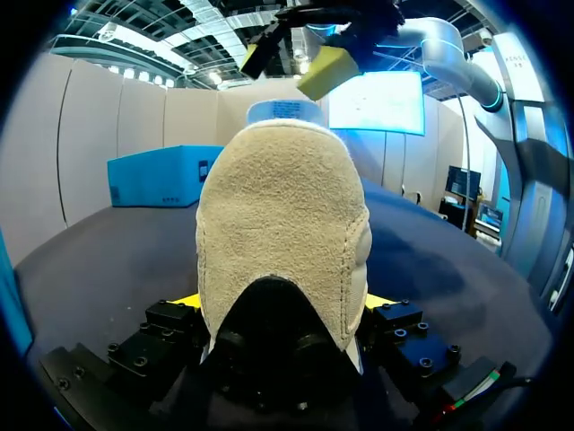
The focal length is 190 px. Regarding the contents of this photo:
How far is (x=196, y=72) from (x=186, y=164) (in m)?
5.750

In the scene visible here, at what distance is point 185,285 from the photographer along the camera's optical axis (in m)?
0.154

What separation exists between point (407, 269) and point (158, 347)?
9.34 inches

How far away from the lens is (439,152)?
1.751 meters

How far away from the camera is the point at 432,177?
186.4 cm

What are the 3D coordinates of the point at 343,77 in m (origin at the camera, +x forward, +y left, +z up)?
(0.192, -0.078, 0.189)

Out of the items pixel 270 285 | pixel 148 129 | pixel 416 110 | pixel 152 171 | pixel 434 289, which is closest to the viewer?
pixel 270 285

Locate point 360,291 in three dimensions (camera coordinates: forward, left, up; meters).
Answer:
(0.069, -0.030, -0.029)

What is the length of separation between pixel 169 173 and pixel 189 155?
6.1 centimetres

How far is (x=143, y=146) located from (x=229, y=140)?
3.988 feet

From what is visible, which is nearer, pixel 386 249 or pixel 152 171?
pixel 386 249

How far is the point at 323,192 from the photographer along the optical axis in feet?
0.210

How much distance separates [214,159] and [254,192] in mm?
534

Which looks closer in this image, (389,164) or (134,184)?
(134,184)

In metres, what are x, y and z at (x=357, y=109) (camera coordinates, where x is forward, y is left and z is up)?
(1.607, -0.737, 1.137)

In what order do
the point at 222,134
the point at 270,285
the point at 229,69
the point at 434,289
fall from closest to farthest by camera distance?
the point at 270,285 → the point at 434,289 → the point at 222,134 → the point at 229,69

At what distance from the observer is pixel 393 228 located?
30.8 cm

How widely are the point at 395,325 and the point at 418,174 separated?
8.179 feet

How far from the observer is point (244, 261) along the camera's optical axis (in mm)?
63

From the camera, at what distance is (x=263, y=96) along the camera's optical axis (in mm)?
2156

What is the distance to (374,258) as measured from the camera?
0.214 m

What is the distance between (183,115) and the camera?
202.9cm
